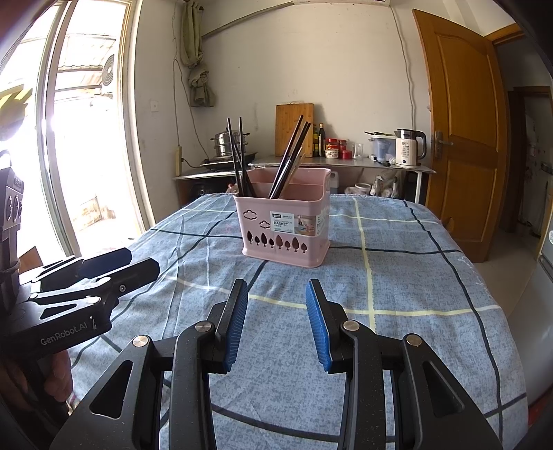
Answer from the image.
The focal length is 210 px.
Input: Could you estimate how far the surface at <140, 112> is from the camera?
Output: about 105.3 cm
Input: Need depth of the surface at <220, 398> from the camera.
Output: about 14.8 cm
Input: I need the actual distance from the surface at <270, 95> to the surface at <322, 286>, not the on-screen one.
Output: about 169.1 cm
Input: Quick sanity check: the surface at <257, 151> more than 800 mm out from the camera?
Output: yes
